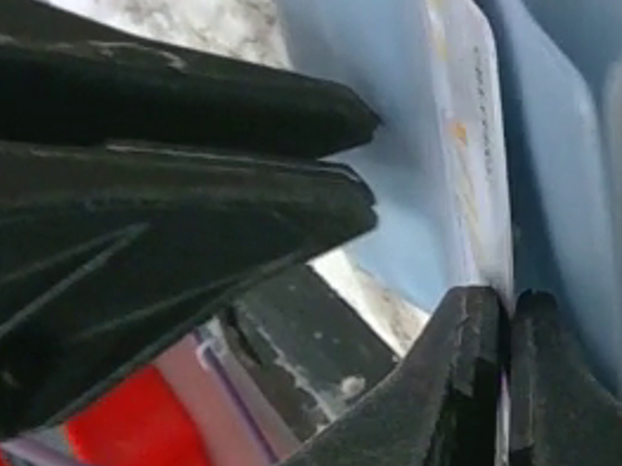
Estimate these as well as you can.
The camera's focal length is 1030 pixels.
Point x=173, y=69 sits 0.183 m from the camera.
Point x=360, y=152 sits 0.205 m from the camera.
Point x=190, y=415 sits 0.751 m from the camera.
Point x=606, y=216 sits 0.118 m from the camera.
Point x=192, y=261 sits 0.184 m from the camera.
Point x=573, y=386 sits 0.099 m from the camera.
